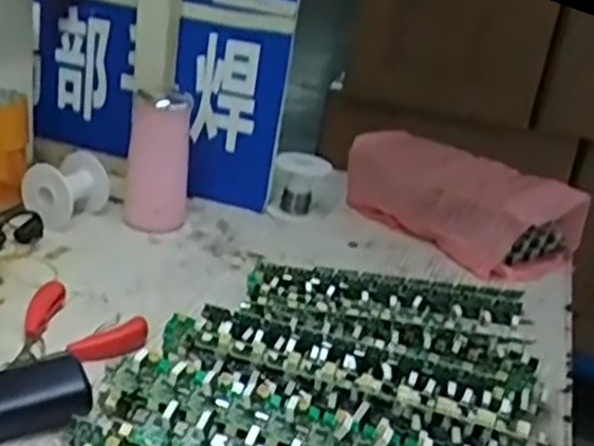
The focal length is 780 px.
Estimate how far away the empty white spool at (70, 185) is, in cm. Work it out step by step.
Endpoints: (25, 207), (105, 169)
Actual span ≈ 9.2 cm
Span in pixels = √((105 − 25)² + (207 − 169)²) = 89 px
Distance from the camera = focal length × actual span / span in pixels = 780 × 9.2 / 89 = 80.6 cm
